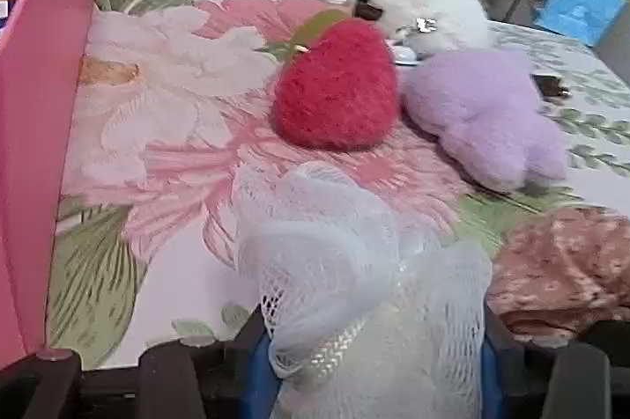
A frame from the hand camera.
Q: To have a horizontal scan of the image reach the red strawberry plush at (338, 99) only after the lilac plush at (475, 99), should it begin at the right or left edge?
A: right
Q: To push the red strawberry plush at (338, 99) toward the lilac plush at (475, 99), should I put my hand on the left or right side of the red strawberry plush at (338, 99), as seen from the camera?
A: left
